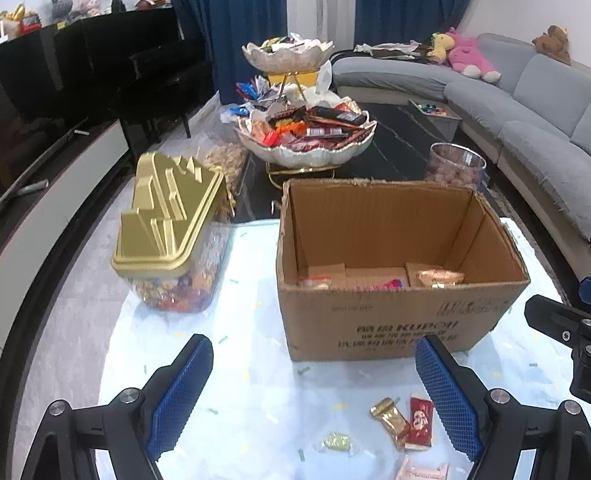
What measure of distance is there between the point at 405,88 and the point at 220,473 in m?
2.044

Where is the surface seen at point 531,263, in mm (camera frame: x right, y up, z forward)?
(422, -34, 383)

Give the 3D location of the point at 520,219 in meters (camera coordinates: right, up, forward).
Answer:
(1.079, 0.122, 1.065)

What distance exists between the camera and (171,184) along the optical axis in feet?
1.102

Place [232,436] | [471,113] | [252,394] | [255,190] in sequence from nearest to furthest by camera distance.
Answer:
[232,436]
[252,394]
[255,190]
[471,113]

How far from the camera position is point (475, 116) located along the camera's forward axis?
1225 mm

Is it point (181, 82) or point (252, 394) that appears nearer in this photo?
point (252, 394)

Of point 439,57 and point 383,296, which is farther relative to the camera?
point 439,57

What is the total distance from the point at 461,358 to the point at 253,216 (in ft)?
1.359

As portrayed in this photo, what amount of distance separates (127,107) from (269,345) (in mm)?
1723

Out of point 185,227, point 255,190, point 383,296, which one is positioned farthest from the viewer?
point 255,190

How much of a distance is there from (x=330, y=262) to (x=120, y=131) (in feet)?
5.174

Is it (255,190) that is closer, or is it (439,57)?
(255,190)

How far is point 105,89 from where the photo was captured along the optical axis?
1224 millimetres

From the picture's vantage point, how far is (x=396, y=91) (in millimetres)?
1648

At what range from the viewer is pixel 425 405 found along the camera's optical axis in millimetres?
245

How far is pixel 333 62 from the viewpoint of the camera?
1.868 m

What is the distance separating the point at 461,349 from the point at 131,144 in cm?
185.8

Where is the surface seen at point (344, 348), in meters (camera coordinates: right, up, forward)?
(0.051, -0.114, 0.282)

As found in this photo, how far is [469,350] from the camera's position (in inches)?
11.74

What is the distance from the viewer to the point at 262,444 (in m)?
0.245

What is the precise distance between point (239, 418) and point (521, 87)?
7.691 ft

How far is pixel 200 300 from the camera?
0.369 m
